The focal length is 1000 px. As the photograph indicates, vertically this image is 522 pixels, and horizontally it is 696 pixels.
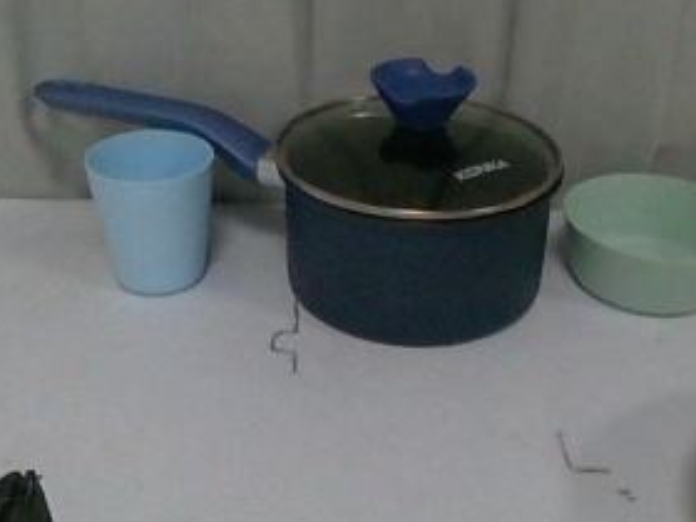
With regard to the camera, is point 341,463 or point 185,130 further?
point 185,130

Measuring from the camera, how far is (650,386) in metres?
0.55

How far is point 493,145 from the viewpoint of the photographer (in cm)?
58.9

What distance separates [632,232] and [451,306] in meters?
0.19

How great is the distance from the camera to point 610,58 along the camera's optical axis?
2.087ft

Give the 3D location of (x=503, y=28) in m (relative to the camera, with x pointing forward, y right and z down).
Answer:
(0.629, 0.098, -0.147)

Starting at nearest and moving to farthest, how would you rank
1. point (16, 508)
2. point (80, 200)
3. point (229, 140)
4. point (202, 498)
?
point (16, 508) < point (202, 498) < point (229, 140) < point (80, 200)

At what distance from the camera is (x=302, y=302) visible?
1.994 feet

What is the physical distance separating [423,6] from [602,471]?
0.30 m

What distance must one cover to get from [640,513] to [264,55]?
36.1cm

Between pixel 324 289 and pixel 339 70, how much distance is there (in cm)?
15.2

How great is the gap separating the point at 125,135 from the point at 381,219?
0.23 metres

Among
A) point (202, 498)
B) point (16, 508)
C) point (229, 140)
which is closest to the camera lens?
point (16, 508)

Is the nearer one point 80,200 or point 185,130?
point 185,130

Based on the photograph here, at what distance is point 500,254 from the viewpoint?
552 mm

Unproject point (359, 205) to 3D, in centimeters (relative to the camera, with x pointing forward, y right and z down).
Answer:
(53.2, 0.6, -3.0)

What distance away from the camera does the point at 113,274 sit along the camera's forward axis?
64.1 centimetres

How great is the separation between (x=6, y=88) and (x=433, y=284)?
0.32 meters

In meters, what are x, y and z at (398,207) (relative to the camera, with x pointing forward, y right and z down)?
(0.528, 0.027, -0.028)

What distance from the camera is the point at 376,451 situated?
0.50 meters

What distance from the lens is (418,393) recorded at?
0.54m

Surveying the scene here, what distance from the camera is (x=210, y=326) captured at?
0.59m
